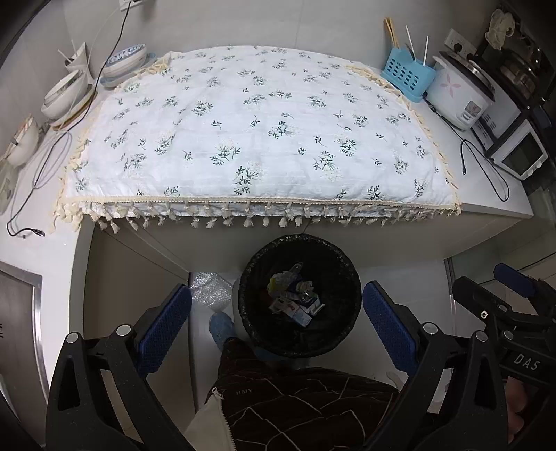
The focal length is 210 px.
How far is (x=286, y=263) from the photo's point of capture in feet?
2.02

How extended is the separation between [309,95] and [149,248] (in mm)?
587

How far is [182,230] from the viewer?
18.12 inches

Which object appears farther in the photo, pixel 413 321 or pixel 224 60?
pixel 224 60

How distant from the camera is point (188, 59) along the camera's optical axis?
0.44 metres

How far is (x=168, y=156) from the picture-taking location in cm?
29.6

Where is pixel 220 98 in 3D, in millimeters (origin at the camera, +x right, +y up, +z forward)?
(-111, 259, 361)

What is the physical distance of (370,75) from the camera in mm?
472

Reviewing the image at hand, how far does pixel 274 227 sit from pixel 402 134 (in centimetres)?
36.3

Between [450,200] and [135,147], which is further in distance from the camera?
[450,200]

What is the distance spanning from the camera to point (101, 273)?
314 millimetres

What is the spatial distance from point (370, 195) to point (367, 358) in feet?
3.42

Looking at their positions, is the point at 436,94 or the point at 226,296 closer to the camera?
the point at 436,94

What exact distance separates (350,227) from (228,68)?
0.50 m

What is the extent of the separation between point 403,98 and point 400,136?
0.650 feet

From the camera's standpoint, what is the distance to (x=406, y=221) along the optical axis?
0.47m

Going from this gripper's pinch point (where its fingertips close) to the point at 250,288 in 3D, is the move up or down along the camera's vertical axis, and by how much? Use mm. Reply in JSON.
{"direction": "down", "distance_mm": 108}

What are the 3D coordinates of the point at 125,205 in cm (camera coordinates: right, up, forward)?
(-23.7, 3.6, 27.6)

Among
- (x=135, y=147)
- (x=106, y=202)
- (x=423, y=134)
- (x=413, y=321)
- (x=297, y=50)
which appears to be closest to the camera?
(x=413, y=321)

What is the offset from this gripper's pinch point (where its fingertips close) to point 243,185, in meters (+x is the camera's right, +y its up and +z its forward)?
(-0.044, 0.093, 0.157)

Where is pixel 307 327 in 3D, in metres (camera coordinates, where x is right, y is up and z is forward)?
(0.095, -0.305, 0.603)

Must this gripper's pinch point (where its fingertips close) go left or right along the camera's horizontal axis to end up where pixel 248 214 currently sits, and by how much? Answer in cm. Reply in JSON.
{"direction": "left", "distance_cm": 4.1}

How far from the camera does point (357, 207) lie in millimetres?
333

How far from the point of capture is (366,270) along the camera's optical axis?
1.13 m

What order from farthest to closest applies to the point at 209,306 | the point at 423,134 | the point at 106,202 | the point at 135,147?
the point at 209,306, the point at 423,134, the point at 135,147, the point at 106,202

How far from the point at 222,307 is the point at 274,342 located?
0.65 m

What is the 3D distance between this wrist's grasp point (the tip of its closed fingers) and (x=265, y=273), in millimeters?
467
